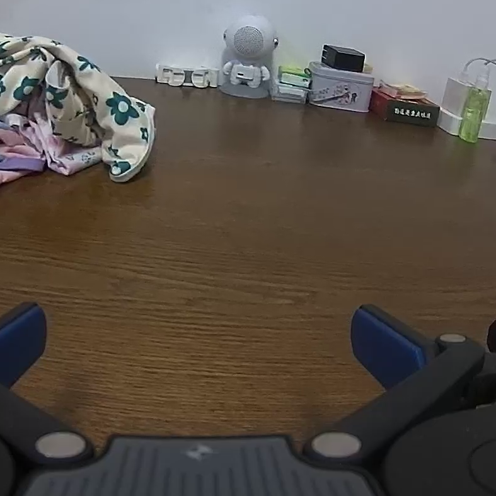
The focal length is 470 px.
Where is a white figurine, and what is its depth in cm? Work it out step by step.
Location: (251, 38)
Edge pixels: (223, 53), (271, 58)
Size in pixels = √((271 − 223)² + (58 − 53)²) = 48 px
Physical size ≈ 8.3 cm
Depth = focal length × physical size ÷ size in pixels = 470 × 8.3 ÷ 48 = 81.3 cm
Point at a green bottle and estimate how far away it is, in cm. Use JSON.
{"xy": [475, 109], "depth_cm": 68.5}
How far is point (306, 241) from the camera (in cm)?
35.9
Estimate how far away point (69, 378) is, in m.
0.215
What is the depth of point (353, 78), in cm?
71.5
